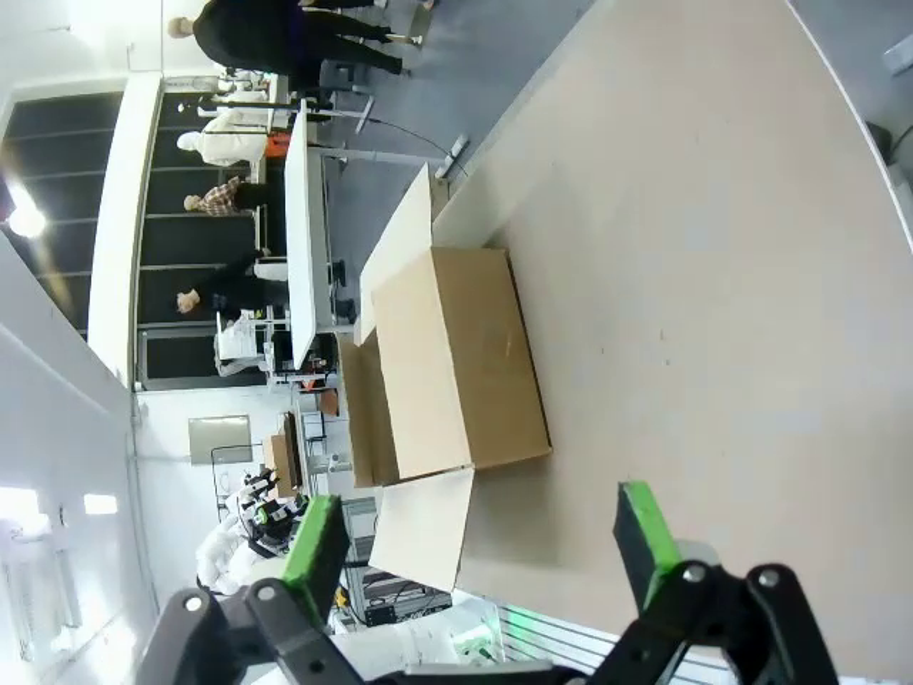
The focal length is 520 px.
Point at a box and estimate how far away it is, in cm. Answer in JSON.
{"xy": [438, 381], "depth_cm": 54.9}
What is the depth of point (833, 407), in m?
0.271
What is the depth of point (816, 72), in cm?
24.9
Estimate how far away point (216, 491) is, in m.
5.002
